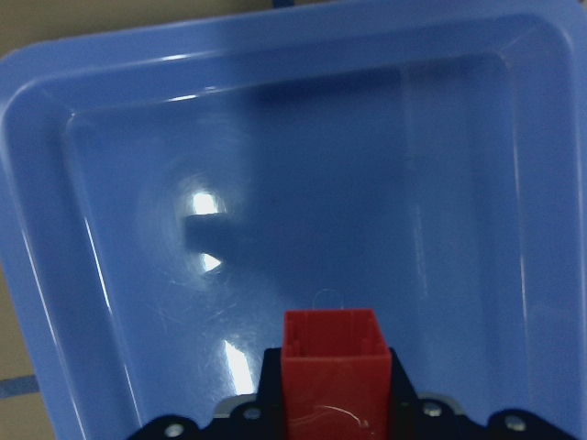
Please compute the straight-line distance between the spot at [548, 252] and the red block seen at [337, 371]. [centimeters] 15.1 cm.
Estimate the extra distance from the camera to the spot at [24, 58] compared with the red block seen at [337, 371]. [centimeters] 5.0 cm.
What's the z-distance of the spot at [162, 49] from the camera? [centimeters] 17.9 cm.
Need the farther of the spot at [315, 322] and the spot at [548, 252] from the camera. The spot at [548, 252].
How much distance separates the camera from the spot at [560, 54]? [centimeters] 18.7 cm.
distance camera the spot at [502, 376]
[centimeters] 24.4 cm.
